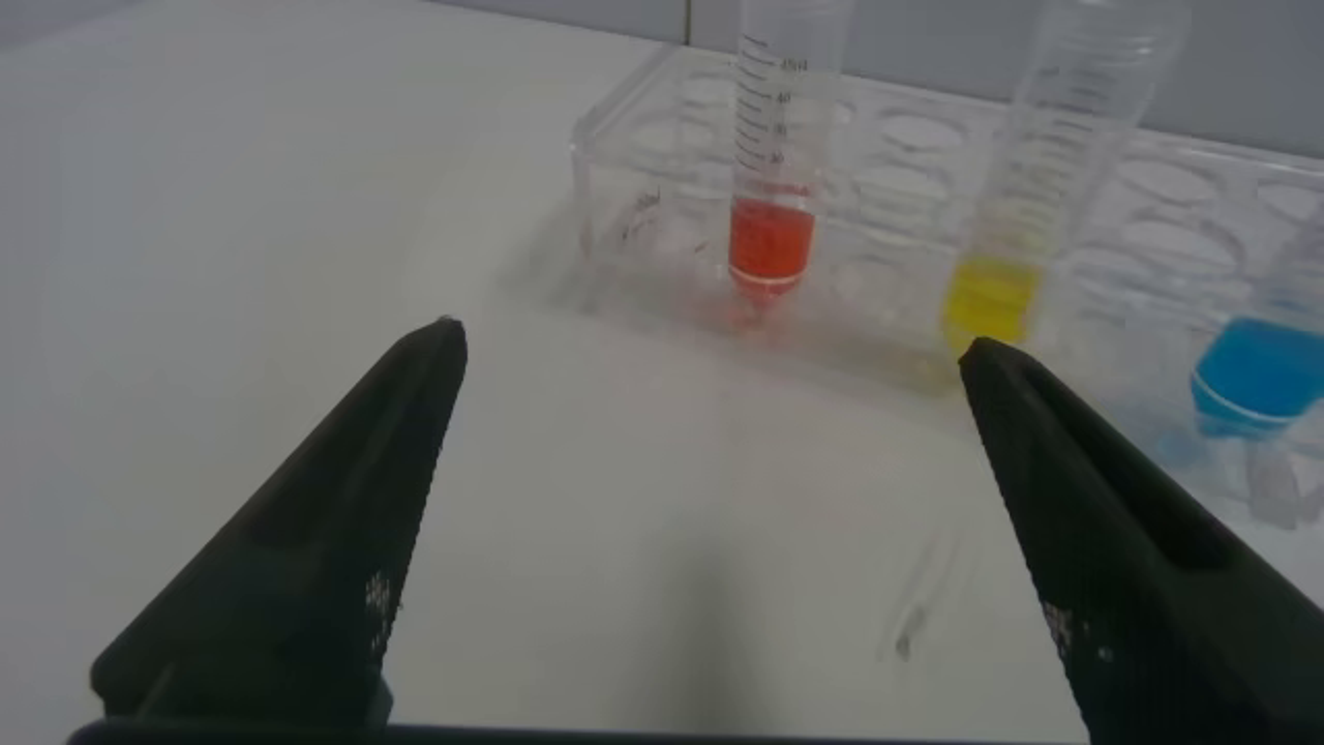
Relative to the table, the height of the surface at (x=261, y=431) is 0 mm.
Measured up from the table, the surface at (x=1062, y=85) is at 104 mm.
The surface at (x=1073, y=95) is 102 mm above the table.
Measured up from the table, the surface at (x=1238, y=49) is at 46 mm.
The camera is 175 mm above the table.
